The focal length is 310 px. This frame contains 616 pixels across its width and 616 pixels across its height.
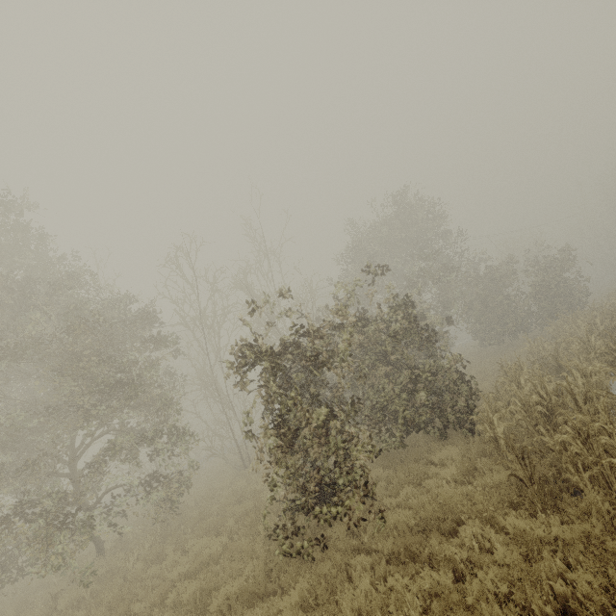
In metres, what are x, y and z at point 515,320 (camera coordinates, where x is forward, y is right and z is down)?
(21.62, 14.56, 0.84)

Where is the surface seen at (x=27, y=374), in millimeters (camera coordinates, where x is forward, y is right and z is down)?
(11508, -10483, 2499)

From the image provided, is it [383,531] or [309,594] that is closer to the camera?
[309,594]

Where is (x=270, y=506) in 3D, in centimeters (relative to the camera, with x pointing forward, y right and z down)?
(1002, -121, 646)

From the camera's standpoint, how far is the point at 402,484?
27.3ft

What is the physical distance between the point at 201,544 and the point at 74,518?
3.94m

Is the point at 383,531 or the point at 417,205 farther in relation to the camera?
the point at 417,205

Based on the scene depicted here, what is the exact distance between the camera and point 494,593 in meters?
4.34

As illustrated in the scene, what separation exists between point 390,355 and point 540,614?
5.87m

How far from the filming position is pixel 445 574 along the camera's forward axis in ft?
15.6

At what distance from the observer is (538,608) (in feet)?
12.6

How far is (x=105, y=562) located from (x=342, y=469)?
11.0m

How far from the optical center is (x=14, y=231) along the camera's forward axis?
44.7 ft

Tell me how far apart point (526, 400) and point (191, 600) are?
888 cm

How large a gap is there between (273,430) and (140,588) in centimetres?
733

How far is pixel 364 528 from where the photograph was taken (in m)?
7.12

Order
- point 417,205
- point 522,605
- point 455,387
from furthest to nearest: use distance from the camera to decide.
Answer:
point 417,205
point 455,387
point 522,605

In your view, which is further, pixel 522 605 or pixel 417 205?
pixel 417 205

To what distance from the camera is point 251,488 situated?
43.7ft

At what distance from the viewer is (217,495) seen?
572 inches

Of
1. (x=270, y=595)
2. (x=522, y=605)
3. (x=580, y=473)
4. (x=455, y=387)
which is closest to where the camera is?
(x=522, y=605)

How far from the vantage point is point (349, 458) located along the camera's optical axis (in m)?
6.81

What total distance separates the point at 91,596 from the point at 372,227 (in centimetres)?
2433
